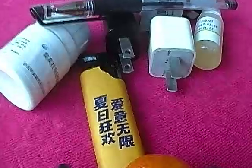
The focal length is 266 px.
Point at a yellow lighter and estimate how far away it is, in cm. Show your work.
Pixel: (113, 127)
Endpoints: (89, 129), (134, 118)
Span in pixels = √((134 - 89)² + (129 - 118)²) = 46 px
Physical span ≈ 2.3 cm
Depth = focal length · physical span / span in pixels = 266 · 2.3 / 46 = 13.3 cm
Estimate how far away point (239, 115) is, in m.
0.152
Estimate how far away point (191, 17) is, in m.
0.178
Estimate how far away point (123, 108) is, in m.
0.135
